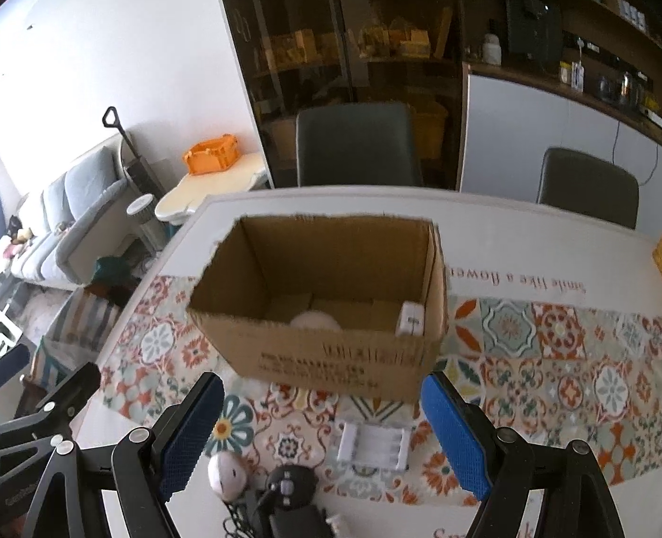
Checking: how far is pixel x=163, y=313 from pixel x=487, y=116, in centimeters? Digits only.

108.5

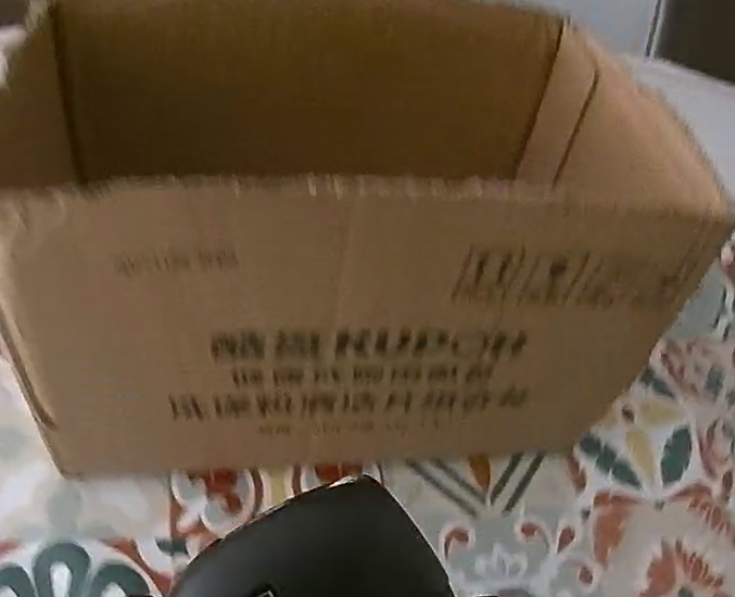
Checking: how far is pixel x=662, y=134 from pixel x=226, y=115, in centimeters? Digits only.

18.3

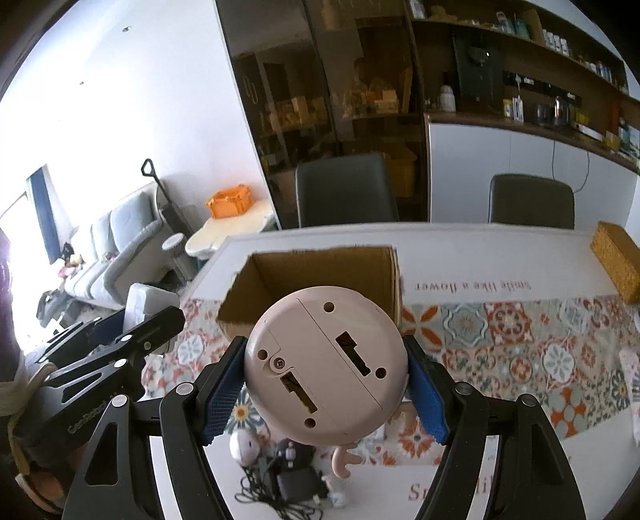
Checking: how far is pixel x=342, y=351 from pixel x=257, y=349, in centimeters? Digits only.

3.3

